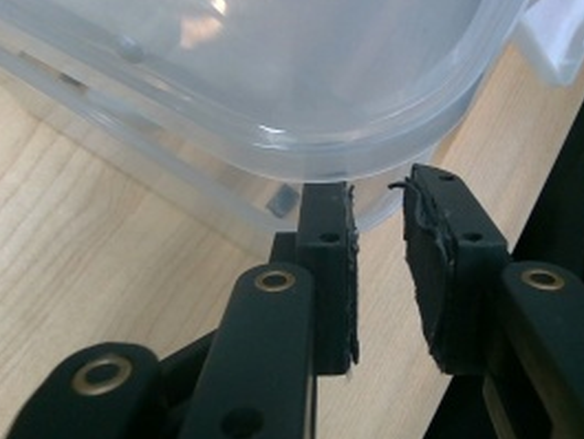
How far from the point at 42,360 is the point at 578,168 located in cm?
29.9

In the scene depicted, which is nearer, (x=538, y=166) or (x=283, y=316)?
(x=283, y=316)

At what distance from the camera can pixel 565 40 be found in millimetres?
199

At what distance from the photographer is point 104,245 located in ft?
0.752

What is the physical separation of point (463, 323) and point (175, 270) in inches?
6.70

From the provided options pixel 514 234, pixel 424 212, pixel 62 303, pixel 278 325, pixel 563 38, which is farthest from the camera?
pixel 514 234

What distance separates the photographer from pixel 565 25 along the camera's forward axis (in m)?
0.199

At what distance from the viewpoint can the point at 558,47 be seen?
0.648 ft

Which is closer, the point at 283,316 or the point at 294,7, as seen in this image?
the point at 283,316

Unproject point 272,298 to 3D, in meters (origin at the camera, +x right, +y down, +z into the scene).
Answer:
(-0.003, 0.012, 0.073)

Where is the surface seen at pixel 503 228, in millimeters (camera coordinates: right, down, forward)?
(114, 5, 246)

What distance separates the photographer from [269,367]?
0.058m

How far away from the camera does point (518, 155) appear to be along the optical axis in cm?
25.6

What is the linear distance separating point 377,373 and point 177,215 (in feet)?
0.401

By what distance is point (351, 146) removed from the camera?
0.374ft

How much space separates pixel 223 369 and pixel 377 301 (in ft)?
0.606

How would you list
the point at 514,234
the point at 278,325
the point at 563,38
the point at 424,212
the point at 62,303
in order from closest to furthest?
the point at 278,325 < the point at 424,212 < the point at 563,38 < the point at 62,303 < the point at 514,234

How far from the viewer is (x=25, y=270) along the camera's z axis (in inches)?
8.83

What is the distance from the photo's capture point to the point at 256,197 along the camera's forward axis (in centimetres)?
23.9

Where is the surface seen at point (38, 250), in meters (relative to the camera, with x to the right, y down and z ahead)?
(-0.112, 0.014, 0.226)

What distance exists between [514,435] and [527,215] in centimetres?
20.9

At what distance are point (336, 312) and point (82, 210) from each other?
181mm

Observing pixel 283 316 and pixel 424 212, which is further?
pixel 424 212
